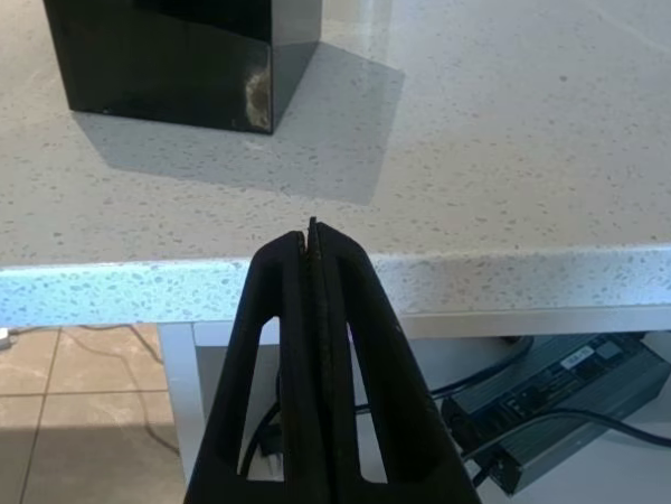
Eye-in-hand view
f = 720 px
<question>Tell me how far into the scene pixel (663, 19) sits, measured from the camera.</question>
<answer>about 50.6 centimetres</answer>
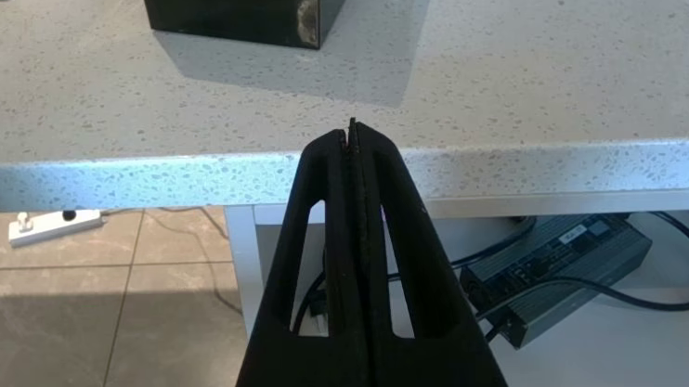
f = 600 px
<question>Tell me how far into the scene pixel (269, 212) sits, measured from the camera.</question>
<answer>about 32.7 centimetres</answer>
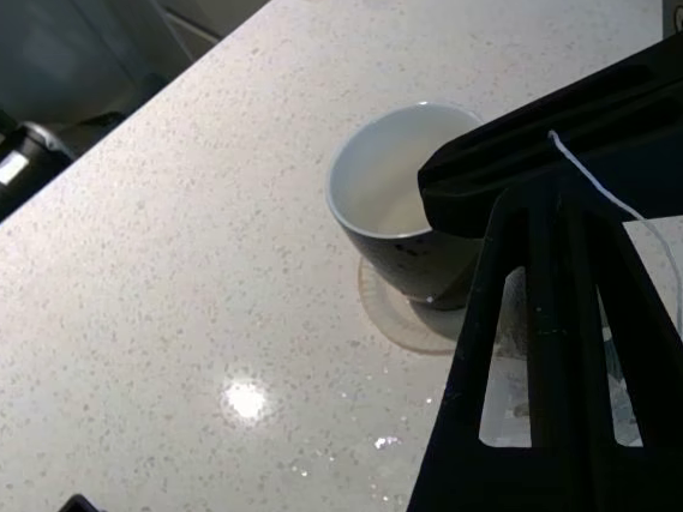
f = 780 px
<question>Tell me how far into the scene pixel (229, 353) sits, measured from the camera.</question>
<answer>about 50.0 centimetres</answer>
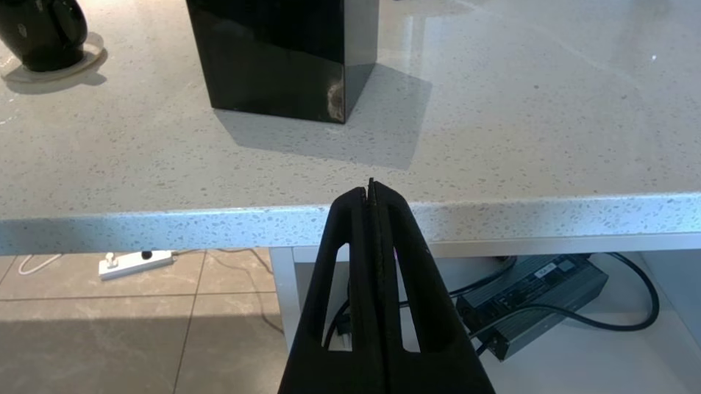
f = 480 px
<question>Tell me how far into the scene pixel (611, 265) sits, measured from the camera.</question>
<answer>about 73.9 centimetres</answer>
